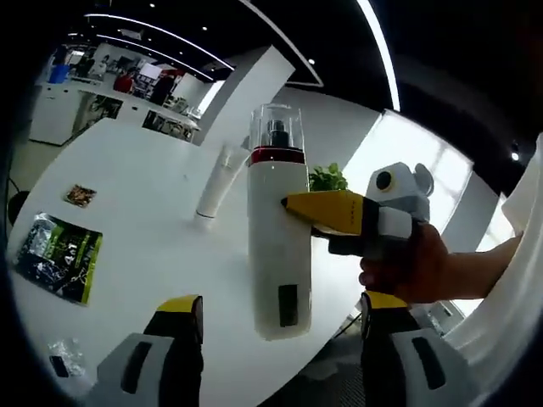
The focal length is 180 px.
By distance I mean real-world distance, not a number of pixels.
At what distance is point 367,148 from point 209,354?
9.740 ft

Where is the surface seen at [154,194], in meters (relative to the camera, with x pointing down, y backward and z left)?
(-0.045, -0.339, 0.287)

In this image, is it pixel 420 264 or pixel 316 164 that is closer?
pixel 420 264

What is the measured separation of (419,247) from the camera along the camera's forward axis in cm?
13.6

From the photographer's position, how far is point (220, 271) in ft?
0.933

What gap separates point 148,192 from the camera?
0.331 meters

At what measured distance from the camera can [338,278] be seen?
1.730ft

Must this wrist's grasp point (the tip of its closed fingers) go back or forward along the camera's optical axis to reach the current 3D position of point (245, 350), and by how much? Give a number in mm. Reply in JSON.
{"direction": "forward", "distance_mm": 54}

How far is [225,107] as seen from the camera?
227.2cm

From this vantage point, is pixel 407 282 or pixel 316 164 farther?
pixel 316 164

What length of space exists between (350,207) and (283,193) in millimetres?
41

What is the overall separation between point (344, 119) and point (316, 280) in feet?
9.912

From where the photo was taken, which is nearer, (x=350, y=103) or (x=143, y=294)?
(x=143, y=294)

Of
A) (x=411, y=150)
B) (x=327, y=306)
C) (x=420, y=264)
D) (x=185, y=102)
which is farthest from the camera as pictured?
(x=185, y=102)

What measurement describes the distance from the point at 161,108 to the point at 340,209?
3.222 m

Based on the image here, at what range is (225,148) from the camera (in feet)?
0.976

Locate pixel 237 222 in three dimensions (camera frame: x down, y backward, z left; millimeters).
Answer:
(23, -475, 115)

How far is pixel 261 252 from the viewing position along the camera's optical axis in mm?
102

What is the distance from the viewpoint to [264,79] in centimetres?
229.1

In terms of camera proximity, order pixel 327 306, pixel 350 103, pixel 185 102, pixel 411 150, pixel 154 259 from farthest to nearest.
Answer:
pixel 185 102, pixel 350 103, pixel 411 150, pixel 327 306, pixel 154 259

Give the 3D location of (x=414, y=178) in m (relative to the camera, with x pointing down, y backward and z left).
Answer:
(-0.038, -0.148, -0.143)

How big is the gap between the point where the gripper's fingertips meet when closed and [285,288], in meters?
0.027

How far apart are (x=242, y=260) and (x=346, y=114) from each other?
3.159 metres

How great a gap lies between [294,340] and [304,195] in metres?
0.250

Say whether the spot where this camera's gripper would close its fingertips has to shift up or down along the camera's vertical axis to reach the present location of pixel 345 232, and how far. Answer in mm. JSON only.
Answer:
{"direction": "up", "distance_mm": 39}

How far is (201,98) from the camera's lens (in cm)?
441.9

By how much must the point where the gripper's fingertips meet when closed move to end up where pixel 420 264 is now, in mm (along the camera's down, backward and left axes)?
(2, -14, -148)
